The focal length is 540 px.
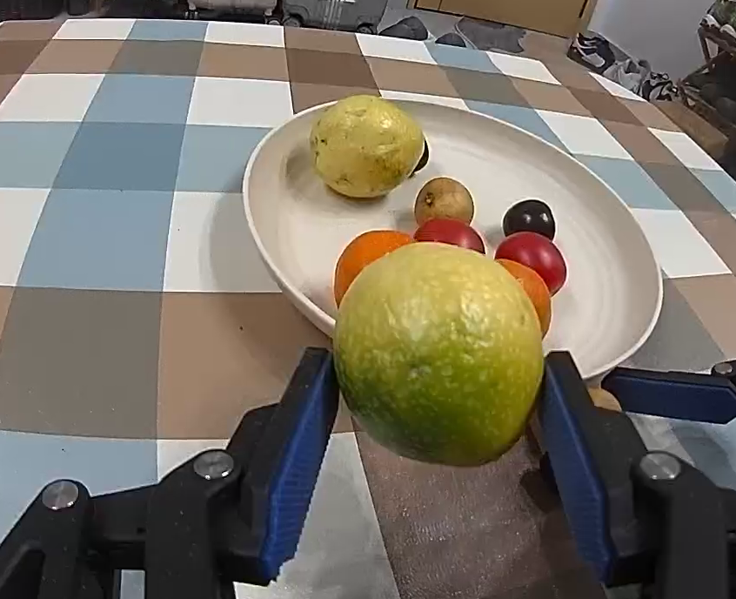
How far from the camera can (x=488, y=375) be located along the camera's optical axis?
0.105m

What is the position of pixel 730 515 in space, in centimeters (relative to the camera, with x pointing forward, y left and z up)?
(6.7, -5.7, -3.8)

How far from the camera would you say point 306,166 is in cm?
29.9

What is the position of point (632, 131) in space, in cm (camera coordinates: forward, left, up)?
(48.2, -27.1, 16.8)

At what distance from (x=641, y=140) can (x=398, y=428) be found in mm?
490

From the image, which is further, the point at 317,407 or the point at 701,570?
the point at 317,407

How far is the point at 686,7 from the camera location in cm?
185.1

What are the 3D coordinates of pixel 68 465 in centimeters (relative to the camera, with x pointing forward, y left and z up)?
(16.6, 11.0, -6.3)

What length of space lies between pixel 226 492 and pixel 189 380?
0.132 meters

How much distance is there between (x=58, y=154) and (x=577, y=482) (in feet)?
1.048

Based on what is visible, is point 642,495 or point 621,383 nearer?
point 642,495

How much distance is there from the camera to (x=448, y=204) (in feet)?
0.862

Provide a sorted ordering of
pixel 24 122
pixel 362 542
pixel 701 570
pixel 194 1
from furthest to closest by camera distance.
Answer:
pixel 194 1, pixel 24 122, pixel 362 542, pixel 701 570

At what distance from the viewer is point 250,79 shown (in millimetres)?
385

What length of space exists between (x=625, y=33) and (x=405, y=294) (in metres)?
2.839

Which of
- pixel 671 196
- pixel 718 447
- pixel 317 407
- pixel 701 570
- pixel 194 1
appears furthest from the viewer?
pixel 194 1

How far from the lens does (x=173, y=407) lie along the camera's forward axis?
0.195 metres

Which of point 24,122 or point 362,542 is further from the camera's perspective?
point 24,122

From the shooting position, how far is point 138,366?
20.3 centimetres

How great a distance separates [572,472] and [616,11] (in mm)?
2966

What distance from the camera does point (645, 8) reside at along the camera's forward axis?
208.8cm

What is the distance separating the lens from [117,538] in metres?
0.076

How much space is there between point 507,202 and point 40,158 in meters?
0.294
